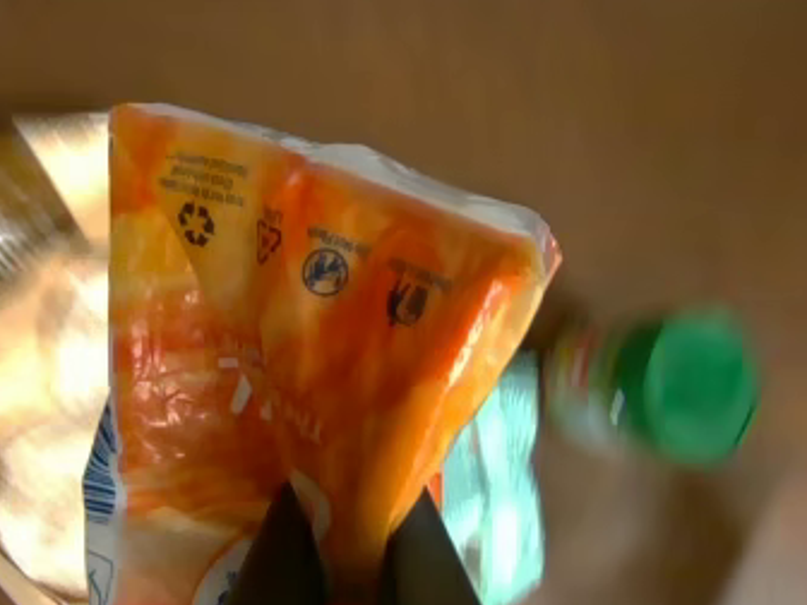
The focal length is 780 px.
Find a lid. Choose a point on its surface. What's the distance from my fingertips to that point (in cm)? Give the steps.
Where the fingertips would meet: at (350, 521), depth: about 9.5 cm
Lid: at (685, 366), depth: about 35.2 cm
Ahead = object depth - fingertip depth = 35.2 - 9.5 = 25.7 cm
Right of the fingertips: about 14.9 cm
Down from the fingertips: about 2.1 cm
Straight-line distance = sqrt(ahead^2 + right^2 + down^2) = sqrt(25.7^2 + 14.9^2 + 2.1^2) = 29.8 cm
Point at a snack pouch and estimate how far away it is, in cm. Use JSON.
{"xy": [323, 298], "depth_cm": 9.0}
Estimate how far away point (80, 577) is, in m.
0.305
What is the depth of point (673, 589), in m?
0.432
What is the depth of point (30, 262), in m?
0.322
